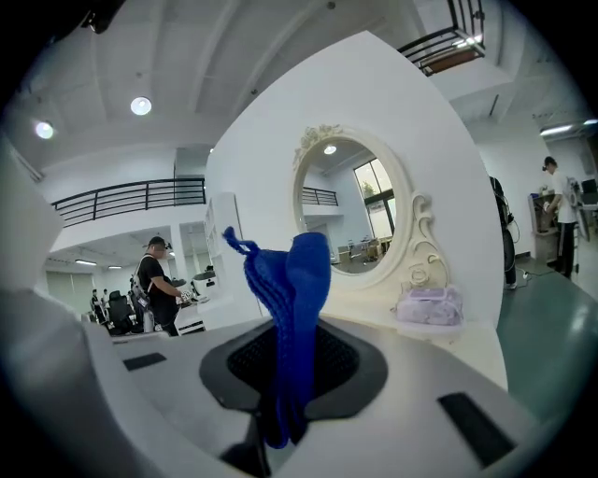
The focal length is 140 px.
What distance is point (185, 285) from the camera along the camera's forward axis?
6.657 ft

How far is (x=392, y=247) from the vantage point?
388mm

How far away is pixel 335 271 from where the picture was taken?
60.4 cm

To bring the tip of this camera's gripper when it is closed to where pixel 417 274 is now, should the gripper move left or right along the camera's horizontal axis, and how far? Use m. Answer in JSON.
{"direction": "right", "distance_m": 0.348}

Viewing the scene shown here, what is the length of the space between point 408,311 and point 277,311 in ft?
1.247

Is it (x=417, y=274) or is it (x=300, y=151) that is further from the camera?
(x=300, y=151)

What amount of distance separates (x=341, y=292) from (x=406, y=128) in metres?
0.632

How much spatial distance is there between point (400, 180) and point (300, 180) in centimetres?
46.3

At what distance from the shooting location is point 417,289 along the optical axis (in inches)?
12.40

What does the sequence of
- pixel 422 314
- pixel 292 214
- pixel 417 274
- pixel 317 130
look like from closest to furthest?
pixel 422 314, pixel 417 274, pixel 317 130, pixel 292 214

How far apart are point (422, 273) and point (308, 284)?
1.382 feet

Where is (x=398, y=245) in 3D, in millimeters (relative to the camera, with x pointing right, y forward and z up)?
(298, 371, -7)

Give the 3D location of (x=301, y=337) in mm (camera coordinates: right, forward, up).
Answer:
(2, 74, -56)

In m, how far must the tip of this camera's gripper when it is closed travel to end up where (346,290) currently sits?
0.499

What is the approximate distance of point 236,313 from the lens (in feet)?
4.039

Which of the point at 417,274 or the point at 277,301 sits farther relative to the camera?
the point at 417,274

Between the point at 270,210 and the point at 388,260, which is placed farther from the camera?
the point at 270,210

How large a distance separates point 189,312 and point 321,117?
1.935 m

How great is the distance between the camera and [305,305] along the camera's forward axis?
8.1 cm

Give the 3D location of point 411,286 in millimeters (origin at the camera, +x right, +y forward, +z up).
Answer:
(335, 345, -129)

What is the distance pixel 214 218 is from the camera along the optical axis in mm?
1298

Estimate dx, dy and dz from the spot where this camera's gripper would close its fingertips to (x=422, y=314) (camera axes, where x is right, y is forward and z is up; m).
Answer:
(0.308, 0.148, -0.120)

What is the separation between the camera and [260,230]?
41.27 inches

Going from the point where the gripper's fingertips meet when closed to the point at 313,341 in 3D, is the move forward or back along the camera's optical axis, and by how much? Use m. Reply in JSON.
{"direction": "back", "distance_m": 0.031}

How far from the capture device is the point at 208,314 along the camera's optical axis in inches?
42.92

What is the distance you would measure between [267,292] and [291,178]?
27.15 inches

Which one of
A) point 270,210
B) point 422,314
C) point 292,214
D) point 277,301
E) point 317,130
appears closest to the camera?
point 277,301
